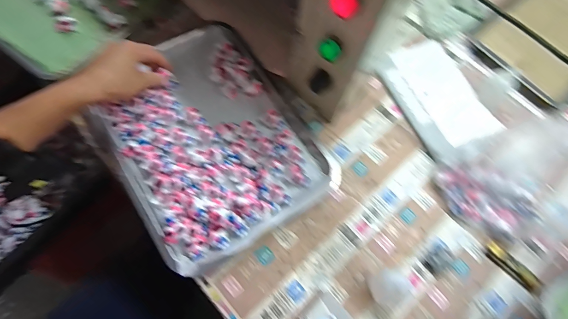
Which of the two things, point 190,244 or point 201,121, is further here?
point 201,121

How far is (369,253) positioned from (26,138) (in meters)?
0.43

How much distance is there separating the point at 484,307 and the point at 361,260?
0.540 ft

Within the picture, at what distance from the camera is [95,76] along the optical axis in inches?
15.47

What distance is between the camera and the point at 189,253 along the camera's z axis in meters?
0.40

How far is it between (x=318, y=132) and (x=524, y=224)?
1.044 ft

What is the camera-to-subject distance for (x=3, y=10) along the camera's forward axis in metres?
0.57

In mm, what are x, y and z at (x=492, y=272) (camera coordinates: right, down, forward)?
(288, 156, 453)

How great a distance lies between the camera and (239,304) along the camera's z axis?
0.41 meters

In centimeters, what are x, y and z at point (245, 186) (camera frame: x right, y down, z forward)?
(-5.1, 3.6, 43.7)

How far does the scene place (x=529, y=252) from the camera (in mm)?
469

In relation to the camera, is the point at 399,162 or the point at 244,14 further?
the point at 244,14

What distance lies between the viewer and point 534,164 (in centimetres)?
46.7

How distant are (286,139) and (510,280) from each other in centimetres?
36.2

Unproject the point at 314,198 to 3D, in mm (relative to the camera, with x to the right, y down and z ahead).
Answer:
(42, 54, 446)

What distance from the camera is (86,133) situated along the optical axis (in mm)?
474

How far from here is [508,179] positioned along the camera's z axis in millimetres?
481

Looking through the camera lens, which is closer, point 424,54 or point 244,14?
point 424,54

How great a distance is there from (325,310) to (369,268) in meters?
0.08

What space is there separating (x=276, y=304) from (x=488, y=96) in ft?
1.52

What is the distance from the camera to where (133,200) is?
0.43 m

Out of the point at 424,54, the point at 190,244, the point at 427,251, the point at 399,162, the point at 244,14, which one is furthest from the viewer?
the point at 244,14

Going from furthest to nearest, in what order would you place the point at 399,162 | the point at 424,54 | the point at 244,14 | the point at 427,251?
the point at 244,14 > the point at 424,54 > the point at 399,162 > the point at 427,251
